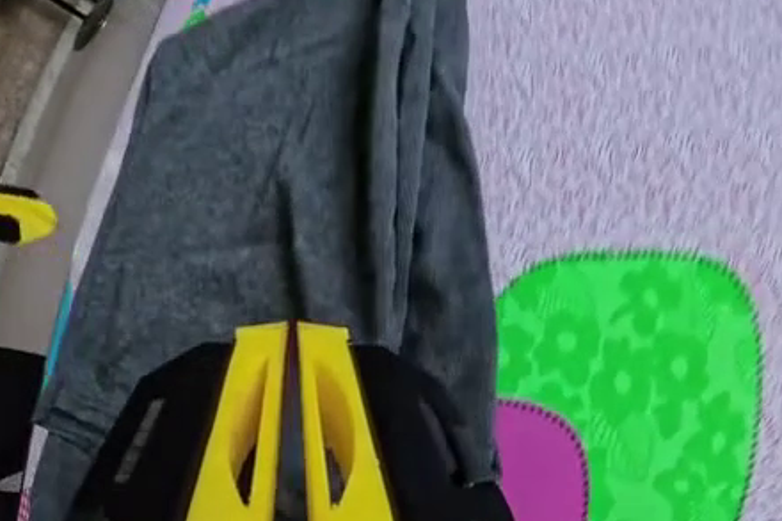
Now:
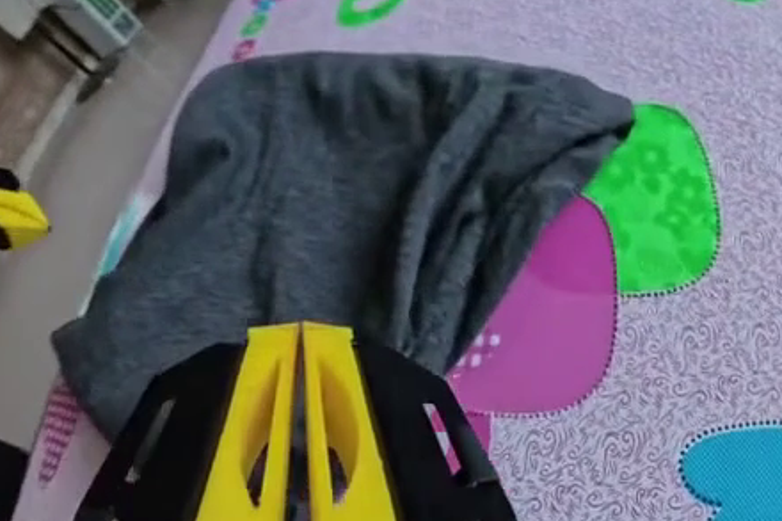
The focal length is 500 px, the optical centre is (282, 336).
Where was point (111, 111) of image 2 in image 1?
[110, 53]
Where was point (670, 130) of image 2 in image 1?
[720, 316]
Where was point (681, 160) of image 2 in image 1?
[723, 380]
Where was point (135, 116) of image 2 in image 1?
[133, 64]
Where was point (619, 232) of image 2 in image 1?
[597, 495]
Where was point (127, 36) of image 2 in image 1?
out of view
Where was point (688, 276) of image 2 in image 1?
out of view
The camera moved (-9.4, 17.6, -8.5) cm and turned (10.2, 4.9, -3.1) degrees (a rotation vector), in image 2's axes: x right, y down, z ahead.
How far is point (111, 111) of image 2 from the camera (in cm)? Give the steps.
Match in image 1: (110, 53)
Lens distortion: too large to triangulate
Depth: about 264.4 cm
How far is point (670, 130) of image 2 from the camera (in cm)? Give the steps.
Match in image 1: (720, 316)
Lens distortion: too large to triangulate
Depth: about 26.8 cm
